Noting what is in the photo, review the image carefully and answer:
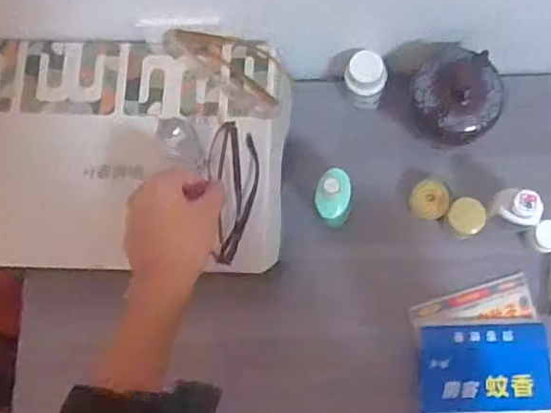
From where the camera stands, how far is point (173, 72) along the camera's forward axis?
2.070 ft

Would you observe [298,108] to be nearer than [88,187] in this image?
No

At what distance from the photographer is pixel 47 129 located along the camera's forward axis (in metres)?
0.64

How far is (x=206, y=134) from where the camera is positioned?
610 millimetres

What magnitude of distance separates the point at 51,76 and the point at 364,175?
356 mm

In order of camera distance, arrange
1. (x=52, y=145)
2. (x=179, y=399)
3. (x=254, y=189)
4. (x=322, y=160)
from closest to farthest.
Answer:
(x=179, y=399) → (x=254, y=189) → (x=52, y=145) → (x=322, y=160)

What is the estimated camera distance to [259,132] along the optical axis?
602 mm

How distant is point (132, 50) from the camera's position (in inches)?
25.19

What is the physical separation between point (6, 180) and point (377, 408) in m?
0.46

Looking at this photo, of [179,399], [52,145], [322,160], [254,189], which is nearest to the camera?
[179,399]

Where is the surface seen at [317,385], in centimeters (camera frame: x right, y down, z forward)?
(5.0, 20.5, 69.8)

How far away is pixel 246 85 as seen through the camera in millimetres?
619

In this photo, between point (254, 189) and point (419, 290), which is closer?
point (254, 189)

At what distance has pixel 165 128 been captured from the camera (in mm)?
625

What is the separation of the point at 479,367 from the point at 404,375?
8.5 centimetres

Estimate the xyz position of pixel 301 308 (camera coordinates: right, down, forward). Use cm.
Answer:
(3.2, 11.8, 70.5)

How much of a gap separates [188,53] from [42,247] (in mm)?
241

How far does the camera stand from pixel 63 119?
2.111 feet

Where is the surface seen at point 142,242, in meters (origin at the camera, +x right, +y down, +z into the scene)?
(-0.100, 0.027, 0.478)

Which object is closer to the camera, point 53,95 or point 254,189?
point 254,189

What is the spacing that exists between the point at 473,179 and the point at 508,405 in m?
0.27

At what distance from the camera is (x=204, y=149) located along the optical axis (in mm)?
597

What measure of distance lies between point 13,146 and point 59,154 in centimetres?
4.7
